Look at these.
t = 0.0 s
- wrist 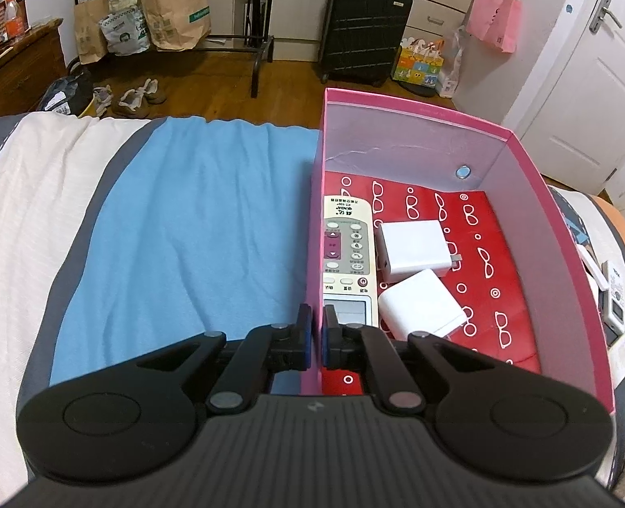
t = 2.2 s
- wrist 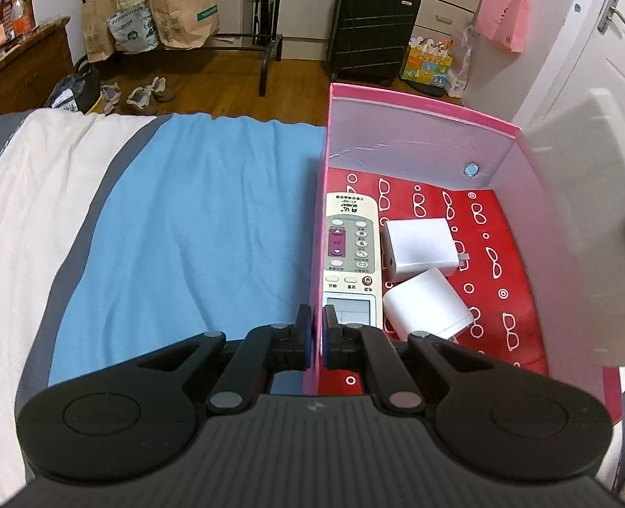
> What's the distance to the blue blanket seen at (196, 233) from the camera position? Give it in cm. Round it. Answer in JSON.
{"answer_cm": 26}
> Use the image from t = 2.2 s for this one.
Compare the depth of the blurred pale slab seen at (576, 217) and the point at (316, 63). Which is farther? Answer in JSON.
{"answer": "point at (316, 63)"}
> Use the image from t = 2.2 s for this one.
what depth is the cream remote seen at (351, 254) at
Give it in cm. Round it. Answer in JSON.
{"answer_cm": 23}
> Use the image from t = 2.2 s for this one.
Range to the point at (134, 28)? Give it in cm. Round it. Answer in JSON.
{"answer_cm": 85}
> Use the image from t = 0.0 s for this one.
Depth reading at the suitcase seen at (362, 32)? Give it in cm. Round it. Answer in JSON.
{"answer_cm": 106}
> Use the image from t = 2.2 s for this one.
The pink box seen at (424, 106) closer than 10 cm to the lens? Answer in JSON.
{"answer": false}
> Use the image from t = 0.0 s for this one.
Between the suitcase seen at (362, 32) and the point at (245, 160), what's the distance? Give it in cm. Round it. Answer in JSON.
{"answer_cm": 117}
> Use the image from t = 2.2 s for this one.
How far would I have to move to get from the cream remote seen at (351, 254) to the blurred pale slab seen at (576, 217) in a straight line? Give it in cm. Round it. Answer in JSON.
{"answer_cm": 19}
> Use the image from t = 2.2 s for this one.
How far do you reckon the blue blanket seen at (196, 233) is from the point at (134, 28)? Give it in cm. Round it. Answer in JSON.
{"answer_cm": 126}
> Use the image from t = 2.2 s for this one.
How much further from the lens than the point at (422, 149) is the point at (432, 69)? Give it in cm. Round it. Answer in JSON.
{"answer_cm": 103}
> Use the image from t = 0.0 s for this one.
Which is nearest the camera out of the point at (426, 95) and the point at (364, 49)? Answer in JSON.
{"answer": "point at (364, 49)"}
